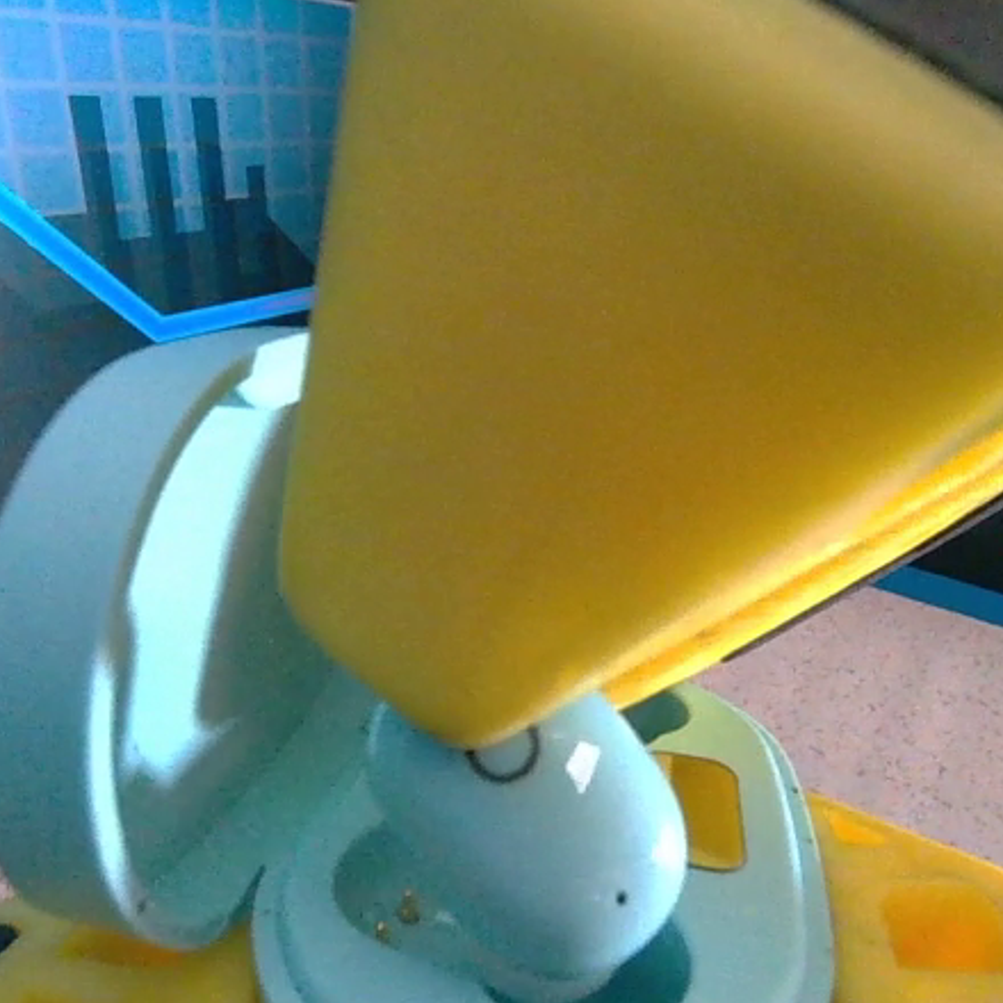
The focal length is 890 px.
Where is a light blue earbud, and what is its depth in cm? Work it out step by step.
Pixel: (545, 837)
Edges: (429, 887), (641, 745)
Apparent size = √((641 − 429)² + (887 − 745)²) = 255 px
Physical size ≈ 1.5 cm
Distance = focal length × physical size / apparent size = 890 × 1.5 / 255 = 5.2 cm
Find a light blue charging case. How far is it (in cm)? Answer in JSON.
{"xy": [165, 757], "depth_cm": 5.8}
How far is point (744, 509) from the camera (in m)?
0.034
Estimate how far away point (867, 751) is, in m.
0.477
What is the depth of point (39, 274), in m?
0.531
